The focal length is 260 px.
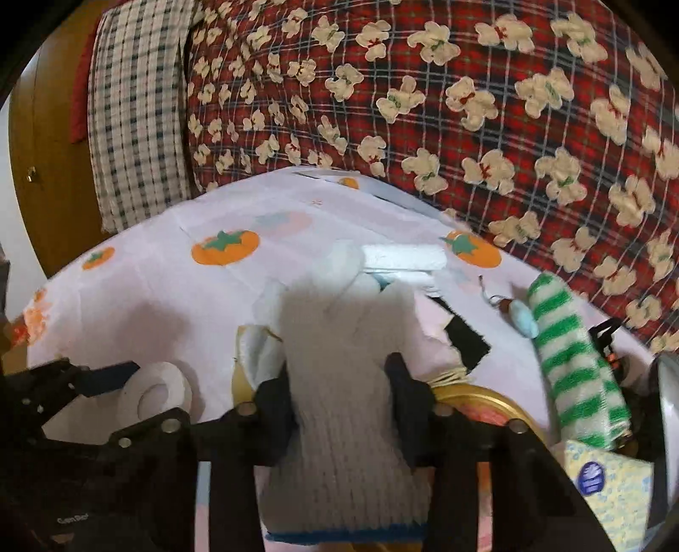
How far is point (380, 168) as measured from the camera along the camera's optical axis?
0.395 meters

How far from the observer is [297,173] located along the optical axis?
503 millimetres

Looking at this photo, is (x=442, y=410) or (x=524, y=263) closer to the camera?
(x=442, y=410)

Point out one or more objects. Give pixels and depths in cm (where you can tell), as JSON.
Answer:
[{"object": "gold tin lid", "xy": [480, 401], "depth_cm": 10.8}, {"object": "ring", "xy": [159, 393]}, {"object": "white knitted glove", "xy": [344, 365], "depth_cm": 10.9}, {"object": "tissue pack", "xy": [607, 484]}, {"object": "small blue charm", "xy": [524, 319], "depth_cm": 20.9}, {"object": "checked cloth", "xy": [136, 106]}]

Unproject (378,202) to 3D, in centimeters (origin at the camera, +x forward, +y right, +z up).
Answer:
(41.6, 6.1, 15.0)

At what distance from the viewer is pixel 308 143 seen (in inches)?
19.21

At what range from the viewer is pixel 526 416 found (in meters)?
0.097

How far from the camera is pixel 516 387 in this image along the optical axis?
0.565 ft

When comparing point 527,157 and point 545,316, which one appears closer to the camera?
point 545,316

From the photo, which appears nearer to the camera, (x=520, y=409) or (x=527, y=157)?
(x=520, y=409)

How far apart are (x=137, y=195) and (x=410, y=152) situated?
3.021ft

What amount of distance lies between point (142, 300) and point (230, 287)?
102 mm

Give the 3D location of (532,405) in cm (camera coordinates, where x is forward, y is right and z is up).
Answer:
(15.8, 15.7, -9.3)

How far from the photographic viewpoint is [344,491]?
65mm

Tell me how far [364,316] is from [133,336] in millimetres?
207

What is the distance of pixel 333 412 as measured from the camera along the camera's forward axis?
0.295 feet

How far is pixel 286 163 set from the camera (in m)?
0.568

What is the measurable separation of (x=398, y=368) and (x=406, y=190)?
13.99 inches
